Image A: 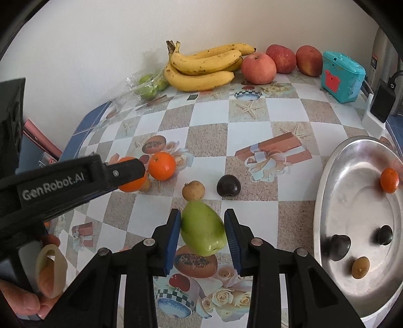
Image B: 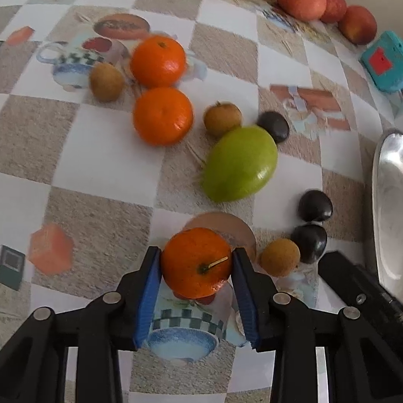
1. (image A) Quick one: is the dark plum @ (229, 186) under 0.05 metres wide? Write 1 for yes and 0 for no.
1
